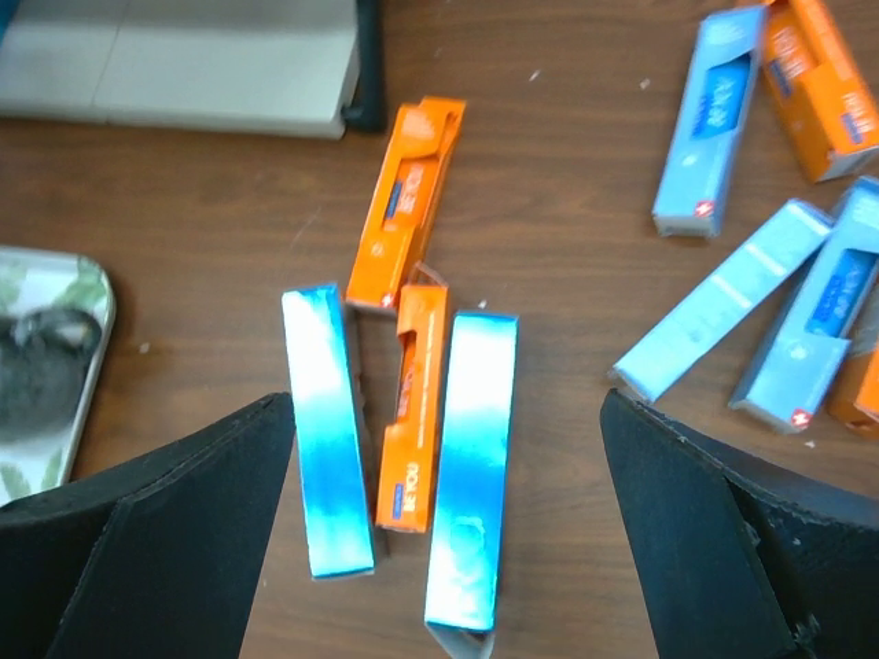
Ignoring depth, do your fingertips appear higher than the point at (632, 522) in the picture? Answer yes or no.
Yes.
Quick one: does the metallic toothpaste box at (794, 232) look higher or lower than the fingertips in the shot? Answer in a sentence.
In the shot, the metallic toothpaste box at (794, 232) appears higher than the fingertips.
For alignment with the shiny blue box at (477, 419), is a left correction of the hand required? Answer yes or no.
No.
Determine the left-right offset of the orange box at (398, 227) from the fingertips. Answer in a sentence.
It comes to 0.036m to the left.
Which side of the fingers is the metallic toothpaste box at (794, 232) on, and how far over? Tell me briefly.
About 0.217m to the right.
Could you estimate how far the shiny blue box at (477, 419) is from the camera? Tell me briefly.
Approximately 0.329m.
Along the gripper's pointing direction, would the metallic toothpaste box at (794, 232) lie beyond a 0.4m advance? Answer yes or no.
No.
